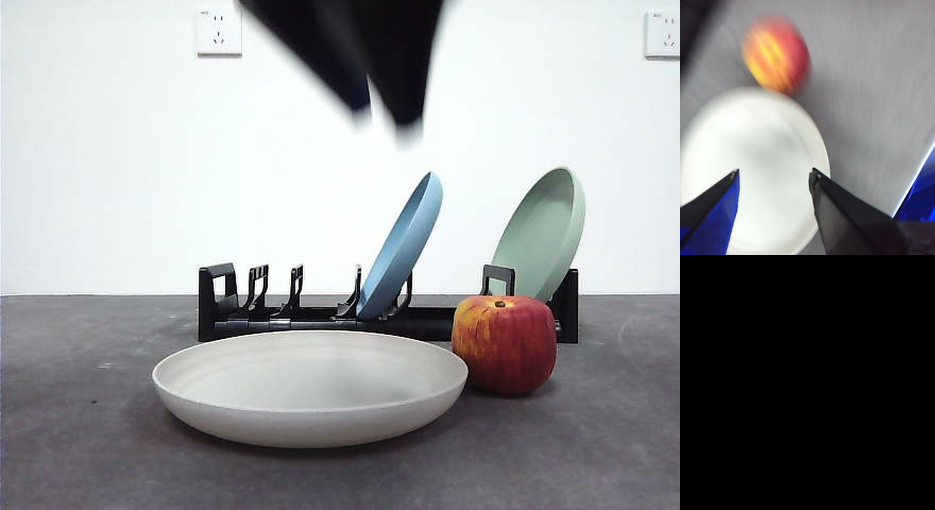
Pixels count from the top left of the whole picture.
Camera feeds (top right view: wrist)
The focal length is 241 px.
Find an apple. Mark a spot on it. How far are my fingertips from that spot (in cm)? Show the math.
Where the fingertips would meet: at (775, 176), depth ≈ 13.3 cm
Apple: at (776, 53), depth ≈ 25.7 cm
Ahead = object depth − fingertip depth = 25.7 − 13.3 = 12.4 cm
Right of the fingertips ≈ 0.1 cm
Down from the fingertips ≈ -10.6 cm
Total distance = √(ahead² + right² + down²) = √(12.4² + 0.1² + (-10.6)²) = 16.3 cm
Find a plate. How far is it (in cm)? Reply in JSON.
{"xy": [752, 160], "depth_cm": 31.5}
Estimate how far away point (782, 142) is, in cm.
30.5
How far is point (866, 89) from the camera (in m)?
0.282
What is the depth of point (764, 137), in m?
0.314
